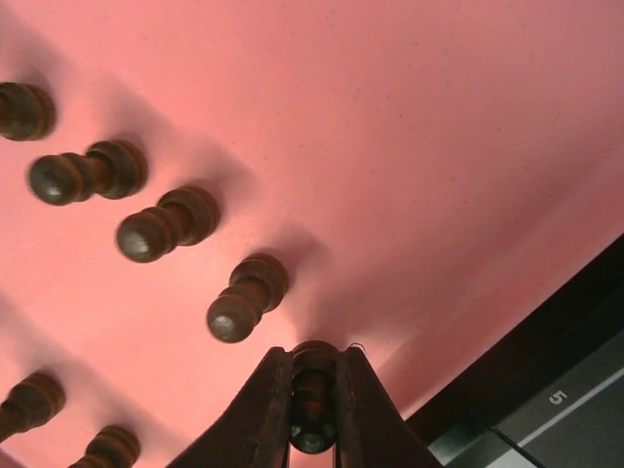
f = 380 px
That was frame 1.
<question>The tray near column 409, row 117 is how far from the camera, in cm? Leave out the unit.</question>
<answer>8.9</answer>
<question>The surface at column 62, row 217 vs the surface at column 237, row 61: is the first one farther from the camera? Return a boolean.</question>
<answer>True</answer>
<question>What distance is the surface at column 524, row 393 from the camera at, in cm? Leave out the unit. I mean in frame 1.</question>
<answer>9.1</answer>
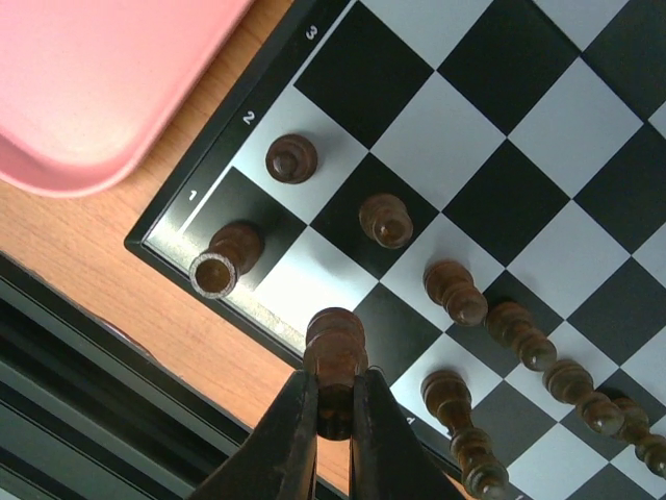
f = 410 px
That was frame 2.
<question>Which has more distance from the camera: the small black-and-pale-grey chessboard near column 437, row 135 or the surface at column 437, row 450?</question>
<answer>surface at column 437, row 450</answer>
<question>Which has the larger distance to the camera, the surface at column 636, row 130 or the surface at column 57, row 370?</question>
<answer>surface at column 57, row 370</answer>
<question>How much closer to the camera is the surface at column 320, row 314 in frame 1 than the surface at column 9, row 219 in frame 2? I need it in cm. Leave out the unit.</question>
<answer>4.5</answer>
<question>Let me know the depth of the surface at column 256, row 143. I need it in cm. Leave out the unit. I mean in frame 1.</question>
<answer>9.6</answer>
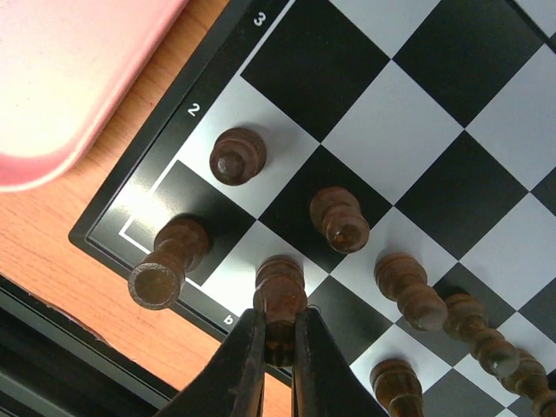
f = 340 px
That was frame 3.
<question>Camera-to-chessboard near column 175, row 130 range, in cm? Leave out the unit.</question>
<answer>10.4</answer>
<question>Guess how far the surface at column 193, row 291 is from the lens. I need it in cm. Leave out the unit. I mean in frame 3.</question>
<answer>11.9</answer>
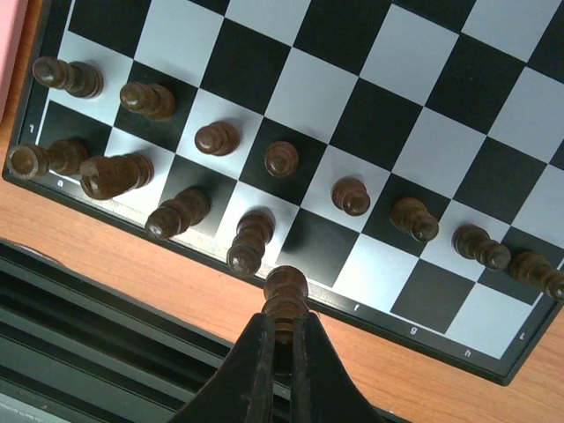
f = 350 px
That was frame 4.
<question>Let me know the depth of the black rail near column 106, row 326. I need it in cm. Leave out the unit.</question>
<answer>22.0</answer>
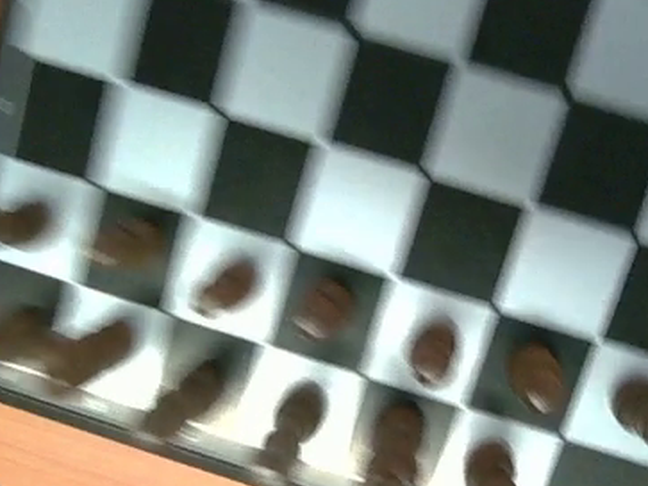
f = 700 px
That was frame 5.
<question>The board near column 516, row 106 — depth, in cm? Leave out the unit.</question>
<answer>19.8</answer>
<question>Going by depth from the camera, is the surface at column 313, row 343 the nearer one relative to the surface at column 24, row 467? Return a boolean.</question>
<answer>True</answer>
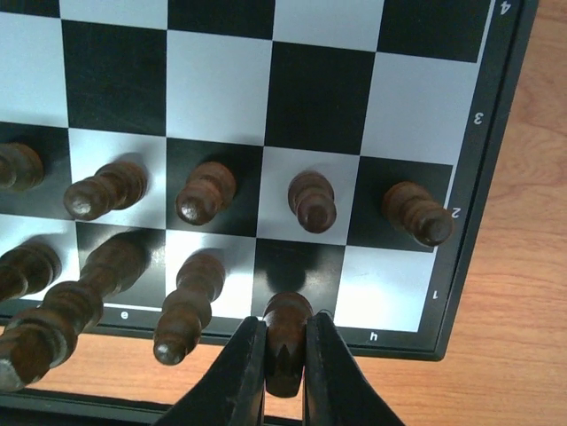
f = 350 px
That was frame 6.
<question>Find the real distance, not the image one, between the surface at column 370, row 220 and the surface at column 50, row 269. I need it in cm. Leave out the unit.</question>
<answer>11.2</answer>
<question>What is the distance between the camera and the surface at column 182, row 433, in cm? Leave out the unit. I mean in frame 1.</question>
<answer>12.8</answer>
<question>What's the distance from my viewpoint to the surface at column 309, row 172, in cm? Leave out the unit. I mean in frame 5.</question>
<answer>20.9</answer>
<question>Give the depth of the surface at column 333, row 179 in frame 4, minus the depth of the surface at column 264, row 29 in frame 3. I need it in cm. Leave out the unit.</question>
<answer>6.3</answer>
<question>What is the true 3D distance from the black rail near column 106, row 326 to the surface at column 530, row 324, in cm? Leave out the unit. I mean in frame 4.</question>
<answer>24.5</answer>
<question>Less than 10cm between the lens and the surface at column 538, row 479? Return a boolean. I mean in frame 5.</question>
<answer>False</answer>
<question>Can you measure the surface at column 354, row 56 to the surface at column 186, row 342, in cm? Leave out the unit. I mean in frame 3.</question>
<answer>12.6</answer>
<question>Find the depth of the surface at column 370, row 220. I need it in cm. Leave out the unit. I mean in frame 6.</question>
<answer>12.0</answer>
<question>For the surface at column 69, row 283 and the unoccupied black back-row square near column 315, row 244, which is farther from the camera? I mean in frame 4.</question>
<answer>surface at column 69, row 283</answer>
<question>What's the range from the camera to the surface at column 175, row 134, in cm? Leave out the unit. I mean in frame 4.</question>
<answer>15.9</answer>
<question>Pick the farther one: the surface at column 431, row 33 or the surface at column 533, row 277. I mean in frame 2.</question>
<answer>surface at column 533, row 277</answer>
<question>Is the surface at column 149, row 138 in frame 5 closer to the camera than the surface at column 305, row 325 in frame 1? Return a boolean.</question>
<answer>False</answer>
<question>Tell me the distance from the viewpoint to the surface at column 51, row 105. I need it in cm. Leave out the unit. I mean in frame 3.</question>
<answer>11.4</answer>
